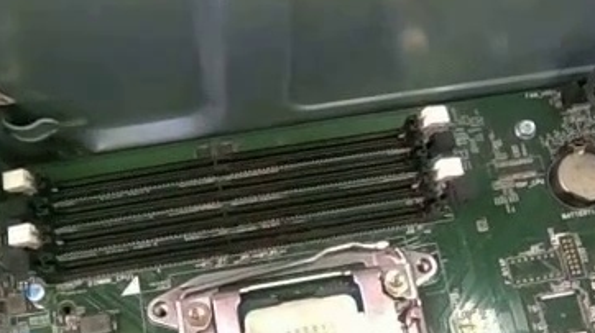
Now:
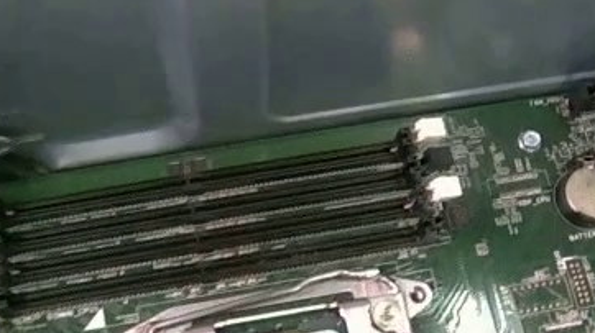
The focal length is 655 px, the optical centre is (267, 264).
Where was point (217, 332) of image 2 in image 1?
[242, 296]
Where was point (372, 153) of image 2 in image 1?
[382, 139]
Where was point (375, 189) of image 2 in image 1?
[385, 171]
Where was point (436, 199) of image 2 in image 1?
[440, 178]
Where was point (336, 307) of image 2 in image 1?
[350, 275]
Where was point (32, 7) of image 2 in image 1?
out of view
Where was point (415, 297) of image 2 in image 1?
[421, 268]
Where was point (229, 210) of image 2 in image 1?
[252, 189]
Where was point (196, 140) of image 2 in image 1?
[223, 126]
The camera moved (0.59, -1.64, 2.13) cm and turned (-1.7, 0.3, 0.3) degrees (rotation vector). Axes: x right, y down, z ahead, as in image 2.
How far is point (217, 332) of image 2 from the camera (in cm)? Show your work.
In image 1: (242, 296)
Lens distortion: small
Without the rotation = (242, 296) rotated by (1.7, -0.3, -0.3) degrees = (239, 277)
Disparity in y = 277 − 332 = -55 px
Pixels from centre = 277 − 264 = 13 px
Depth = (focal length × move down − pixels from centre × move ahead) ÷ disparity = (655 × (-1.64) − 13 × 2.13) ÷ (-55) = (-1074.2 − 27.69) ÷ (-55) = -1101.89 ÷ (-55) = 20.0 cm
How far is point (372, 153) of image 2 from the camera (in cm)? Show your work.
In image 1: (382, 139)
Lens distortion: small
Without the rotation = (382, 139) rotated by (1.7, -0.3, -0.3) degrees = (378, 118)
Disparity in y = 118 − 153 = -35 px
Pixels from centre = 118 − 264 = -146 px
Depth = (focal length × move down − pixels from centre × move ahead) ÷ disparity = (655 × (-1.64) − (-146) × 2.13) ÷ (-35) = (-1074.2 − (-310.98)) ÷ (-35) = -763.22 ÷ (-35) = 21.8 cm
